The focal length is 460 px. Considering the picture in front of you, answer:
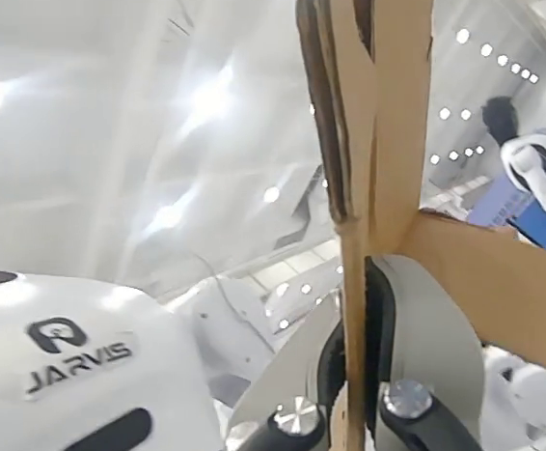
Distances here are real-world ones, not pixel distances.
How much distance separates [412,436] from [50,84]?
4.48 metres

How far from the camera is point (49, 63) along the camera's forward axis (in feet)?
12.96

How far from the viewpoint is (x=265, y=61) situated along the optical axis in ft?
17.25

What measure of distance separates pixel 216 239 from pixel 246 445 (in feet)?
20.80

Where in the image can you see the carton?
(375,91)

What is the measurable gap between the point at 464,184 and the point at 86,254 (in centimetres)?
496.1

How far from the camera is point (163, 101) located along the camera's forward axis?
15.541 ft

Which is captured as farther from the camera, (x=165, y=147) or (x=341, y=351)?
(x=165, y=147)

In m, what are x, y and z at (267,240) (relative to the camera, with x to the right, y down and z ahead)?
(0.013, 0.239, 7.029)

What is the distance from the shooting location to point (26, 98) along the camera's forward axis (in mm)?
3981

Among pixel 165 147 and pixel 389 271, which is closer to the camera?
pixel 389 271

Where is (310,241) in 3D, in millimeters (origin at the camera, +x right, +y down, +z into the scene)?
(684, 266, 7406)

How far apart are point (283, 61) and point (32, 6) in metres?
2.56

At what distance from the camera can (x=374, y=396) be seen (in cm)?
10.6

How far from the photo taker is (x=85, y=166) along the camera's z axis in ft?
15.04

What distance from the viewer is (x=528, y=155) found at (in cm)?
195.5

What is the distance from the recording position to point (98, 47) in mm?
4137

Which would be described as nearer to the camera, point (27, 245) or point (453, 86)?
point (27, 245)
